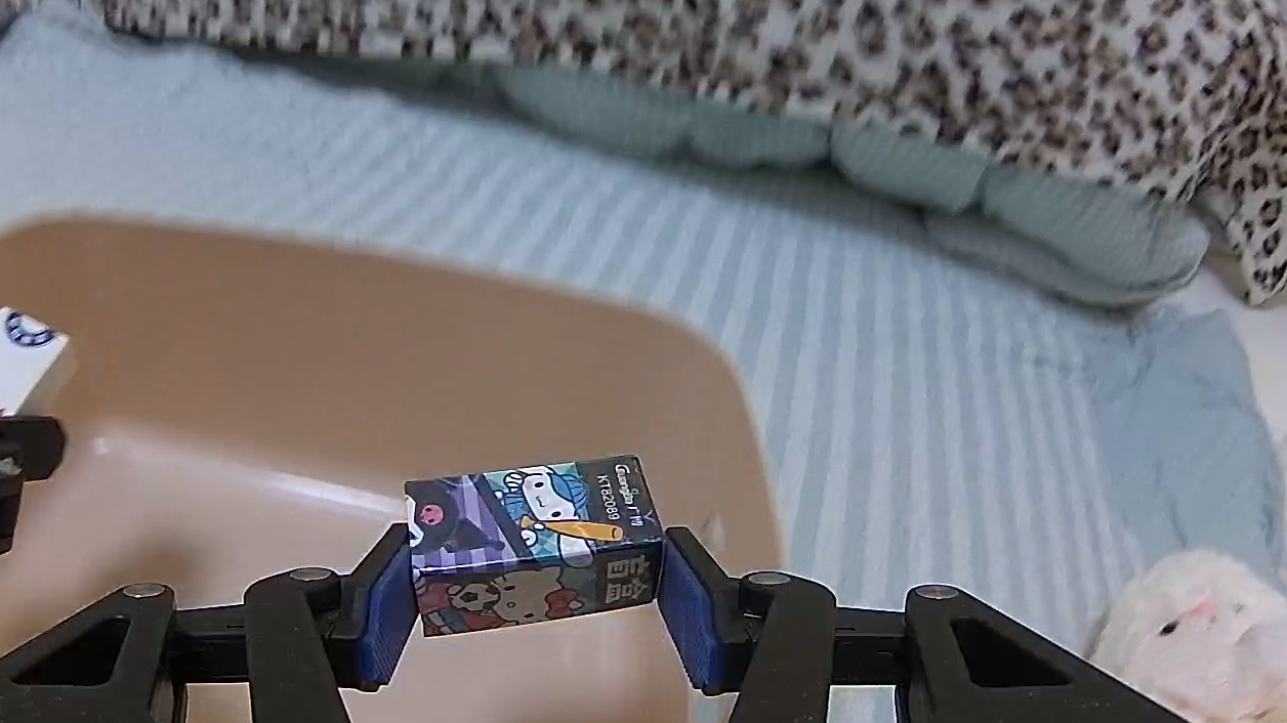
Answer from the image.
Along its longest axis, the cartoon box at pixel (539, 552) measures 1.6 inches.
The real-world width of the cartoon box at pixel (539, 552) is close to 1.1 inches.
Comparing the striped blue bed at pixel (908, 316) and the cartoon box at pixel (539, 552), the more distant object is the striped blue bed.
The Euclidean distance from the striped blue bed at pixel (908, 316) to the cartoon box at pixel (539, 552) measures 18.1 inches.
